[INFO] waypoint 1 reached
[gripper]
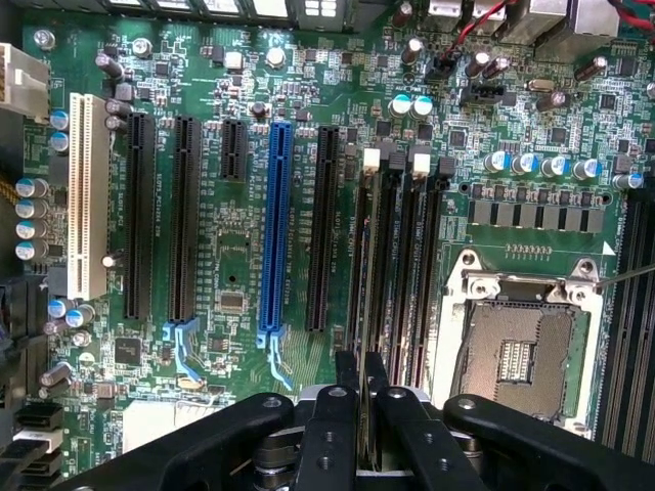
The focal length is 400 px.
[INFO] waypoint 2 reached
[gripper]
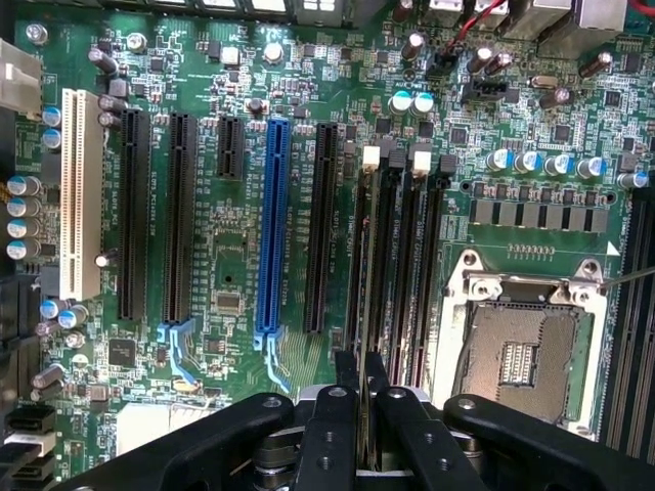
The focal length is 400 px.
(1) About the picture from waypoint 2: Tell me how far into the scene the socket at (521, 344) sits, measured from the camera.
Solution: About 18.5 centimeters
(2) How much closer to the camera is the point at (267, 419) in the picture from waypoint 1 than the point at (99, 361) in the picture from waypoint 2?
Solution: 8.7 centimeters
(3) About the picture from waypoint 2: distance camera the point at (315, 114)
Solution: About 17.6 centimeters
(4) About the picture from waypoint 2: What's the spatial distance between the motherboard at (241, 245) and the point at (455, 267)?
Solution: About 9.7 centimeters
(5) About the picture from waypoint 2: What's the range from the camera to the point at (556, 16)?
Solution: About 15.2 centimeters
